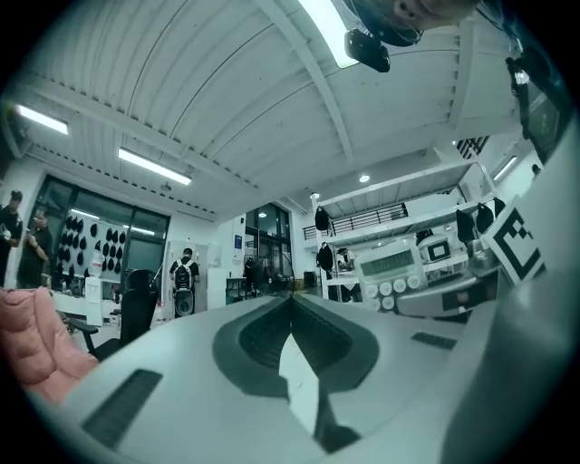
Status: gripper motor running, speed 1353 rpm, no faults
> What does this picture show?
It is a fisheye view of a workshop-like room with a white ceiling, strip lights, several people, a pink padded chair and a grey device with a small display and buttons.
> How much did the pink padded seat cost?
Can't tell from the photo.
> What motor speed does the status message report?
1353 rpm
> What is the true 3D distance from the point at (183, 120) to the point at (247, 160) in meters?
1.11
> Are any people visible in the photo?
Yes, several people can be seen in the room.
